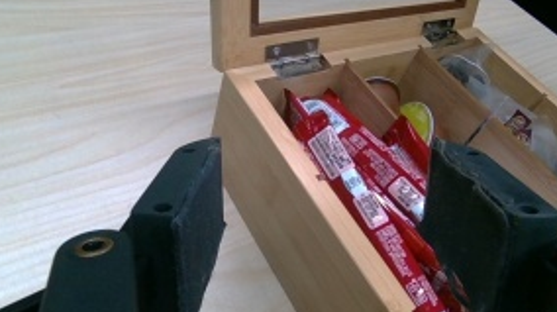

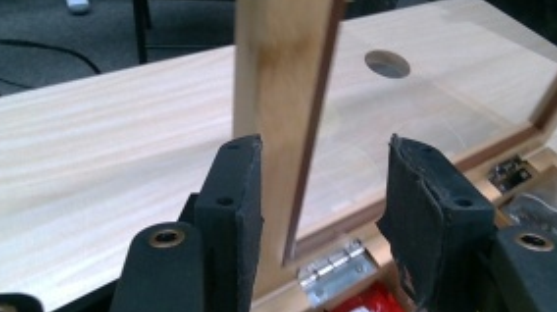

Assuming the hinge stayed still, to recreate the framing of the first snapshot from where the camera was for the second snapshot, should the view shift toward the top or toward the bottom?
toward the bottom
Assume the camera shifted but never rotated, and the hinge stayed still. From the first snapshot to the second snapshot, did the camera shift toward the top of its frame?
yes
